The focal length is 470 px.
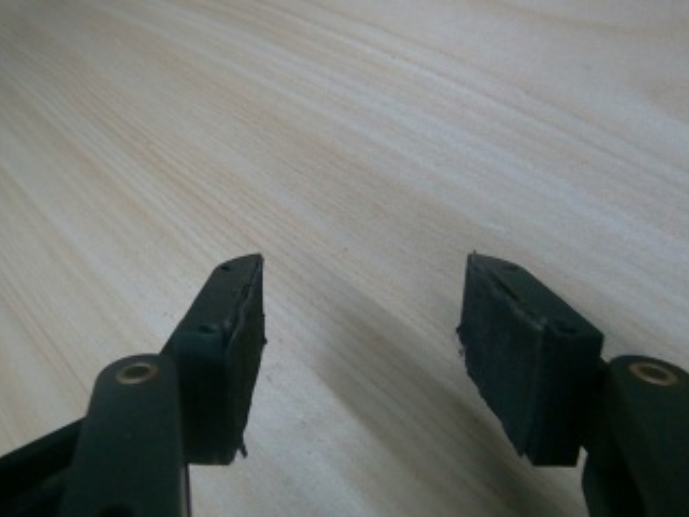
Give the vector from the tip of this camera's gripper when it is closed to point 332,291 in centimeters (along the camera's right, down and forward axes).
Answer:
(-0.7, 0.3, 1.8)

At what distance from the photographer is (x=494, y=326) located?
0.269 ft

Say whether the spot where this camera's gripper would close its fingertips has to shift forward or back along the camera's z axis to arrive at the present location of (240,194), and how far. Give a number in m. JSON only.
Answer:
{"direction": "forward", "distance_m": 0.038}

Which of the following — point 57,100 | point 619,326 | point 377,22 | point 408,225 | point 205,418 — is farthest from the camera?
point 57,100

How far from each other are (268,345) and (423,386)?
4.4 cm

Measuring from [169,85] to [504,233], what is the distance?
0.135 metres

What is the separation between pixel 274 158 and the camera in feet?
0.494

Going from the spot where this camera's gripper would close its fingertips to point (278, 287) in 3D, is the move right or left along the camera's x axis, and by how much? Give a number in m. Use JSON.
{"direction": "left", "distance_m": 0.023}

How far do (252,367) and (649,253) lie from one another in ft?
0.306

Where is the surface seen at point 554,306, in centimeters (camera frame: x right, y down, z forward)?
(3.2, 0.7, 7.3)

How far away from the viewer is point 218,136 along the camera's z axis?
161 mm

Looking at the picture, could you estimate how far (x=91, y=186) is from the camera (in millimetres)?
172

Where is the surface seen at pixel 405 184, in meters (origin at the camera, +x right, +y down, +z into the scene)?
(0.017, -0.021, 0.134)

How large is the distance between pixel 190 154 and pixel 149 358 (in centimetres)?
11.0

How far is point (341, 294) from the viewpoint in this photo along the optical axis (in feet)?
0.425

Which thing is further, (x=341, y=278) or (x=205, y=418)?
(x=341, y=278)

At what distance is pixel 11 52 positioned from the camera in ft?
0.714

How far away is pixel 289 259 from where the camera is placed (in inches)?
5.41

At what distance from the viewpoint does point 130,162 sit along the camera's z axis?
17.0 cm

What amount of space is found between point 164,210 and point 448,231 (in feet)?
0.312

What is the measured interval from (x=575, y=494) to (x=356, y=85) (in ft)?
0.409

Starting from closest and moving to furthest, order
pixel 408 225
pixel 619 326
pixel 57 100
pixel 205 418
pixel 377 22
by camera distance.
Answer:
1. pixel 205 418
2. pixel 619 326
3. pixel 408 225
4. pixel 377 22
5. pixel 57 100

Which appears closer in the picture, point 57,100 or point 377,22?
point 377,22

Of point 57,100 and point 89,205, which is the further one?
point 57,100

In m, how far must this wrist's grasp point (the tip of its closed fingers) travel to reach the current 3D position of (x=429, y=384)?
0.030

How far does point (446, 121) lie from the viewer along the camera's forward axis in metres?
0.137

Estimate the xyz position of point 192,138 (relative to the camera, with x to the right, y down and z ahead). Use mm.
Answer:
(-54, -43, 164)
